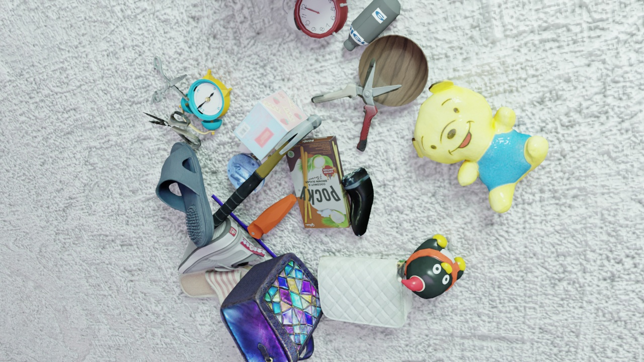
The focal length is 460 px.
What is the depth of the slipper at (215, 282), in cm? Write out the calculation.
Opposite edges: (179, 277), (251, 267)
Real size parallel to the image plane ≈ 18.2 cm
Size in pixels = √((251 − 179)² + (277 − 267)²) = 73 px
Distance from the camera = focal length × real size / size in pixels = 460 × 18.2 / 73 = 114.7 cm
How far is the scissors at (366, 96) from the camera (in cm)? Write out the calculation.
Opposite edges: (373, 59), (360, 150)
Real size parallel to the image plane ≈ 16.5 cm
Size in pixels = √((373 − 360)² + (150 − 59)²) = 92 px
Distance from the camera = focal length × real size / size in pixels = 460 × 16.5 / 92 = 82.5 cm
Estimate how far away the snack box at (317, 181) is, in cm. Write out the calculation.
Opposite edges: (309, 138), (327, 228)
Real size parallel to the image plane ≈ 18.5 cm
Size in pixels = √((327 − 309)² + (228 − 138)²) = 92 px
Distance from the camera = focal length × real size / size in pixels = 460 × 18.5 / 92 = 92.5 cm
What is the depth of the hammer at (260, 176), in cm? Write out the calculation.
Opposite edges: (317, 115), (213, 220)
Real size parallel to the image plane ≈ 28.5 cm
Size in pixels = √((317 − 213)² + (220 − 115)²) = 148 px
Distance from the camera = focal length × real size / size in pixels = 460 × 28.5 / 148 = 88.6 cm
